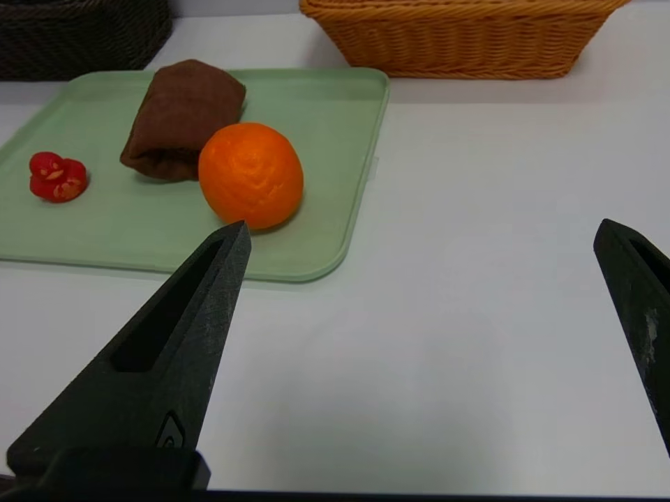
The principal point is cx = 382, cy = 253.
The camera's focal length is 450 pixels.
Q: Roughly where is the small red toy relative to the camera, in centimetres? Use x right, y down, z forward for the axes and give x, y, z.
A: (-27.4, -6.8, 37.9)
